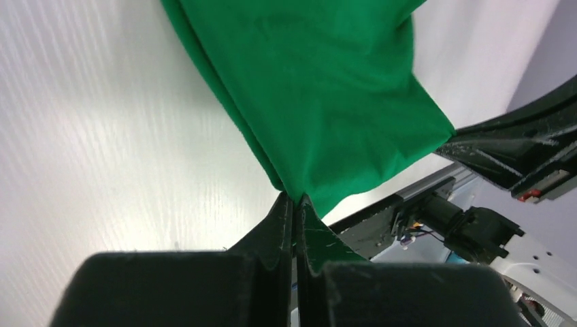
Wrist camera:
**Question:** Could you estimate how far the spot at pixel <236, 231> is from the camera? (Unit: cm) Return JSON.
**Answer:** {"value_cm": 30.0}

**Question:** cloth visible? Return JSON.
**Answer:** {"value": true}

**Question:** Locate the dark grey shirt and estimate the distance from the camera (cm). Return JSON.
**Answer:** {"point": null, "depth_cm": null}

